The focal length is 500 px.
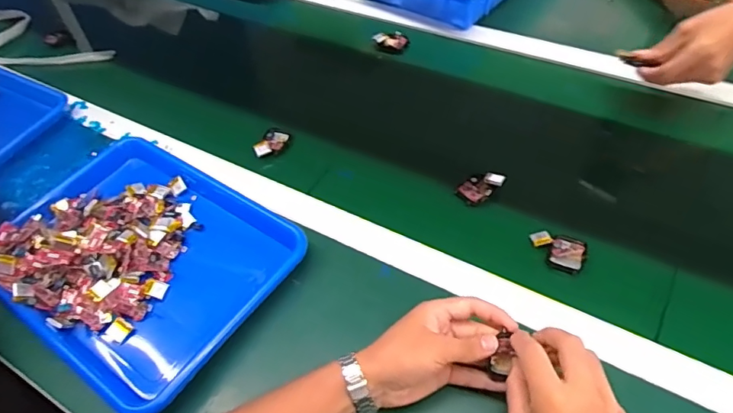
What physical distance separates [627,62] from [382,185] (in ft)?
1.214

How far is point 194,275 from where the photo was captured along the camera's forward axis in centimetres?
55.2

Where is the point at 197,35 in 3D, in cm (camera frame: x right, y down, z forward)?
(-45.7, -45.9, 137.5)

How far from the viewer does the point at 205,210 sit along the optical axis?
606mm

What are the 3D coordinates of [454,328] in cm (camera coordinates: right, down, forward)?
(7.9, 11.0, 44.8)

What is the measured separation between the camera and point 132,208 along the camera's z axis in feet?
1.939

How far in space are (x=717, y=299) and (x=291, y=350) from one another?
426mm

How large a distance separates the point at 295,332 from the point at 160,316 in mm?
145

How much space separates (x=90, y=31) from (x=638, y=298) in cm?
141.1

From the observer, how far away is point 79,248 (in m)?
0.554

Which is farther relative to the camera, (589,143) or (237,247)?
(589,143)

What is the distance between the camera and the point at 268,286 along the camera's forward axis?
1.661 feet

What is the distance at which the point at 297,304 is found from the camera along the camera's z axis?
0.527 m

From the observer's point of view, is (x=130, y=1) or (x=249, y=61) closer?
(x=130, y=1)

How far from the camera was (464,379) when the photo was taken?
1.463ft

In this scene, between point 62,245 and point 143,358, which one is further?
point 62,245

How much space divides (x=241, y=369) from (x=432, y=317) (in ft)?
0.651

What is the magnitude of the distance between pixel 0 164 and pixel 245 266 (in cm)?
41.4

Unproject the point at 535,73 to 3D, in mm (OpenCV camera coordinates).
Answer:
(256, -200, 786)

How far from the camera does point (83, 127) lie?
744 mm

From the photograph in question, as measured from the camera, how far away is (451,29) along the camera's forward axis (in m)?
0.823

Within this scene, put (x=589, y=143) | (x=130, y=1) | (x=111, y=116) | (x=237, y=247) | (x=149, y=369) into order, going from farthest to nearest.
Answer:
(x=130, y=1) > (x=589, y=143) > (x=111, y=116) > (x=237, y=247) > (x=149, y=369)

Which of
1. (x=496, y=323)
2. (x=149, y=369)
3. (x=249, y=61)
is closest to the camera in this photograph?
(x=496, y=323)
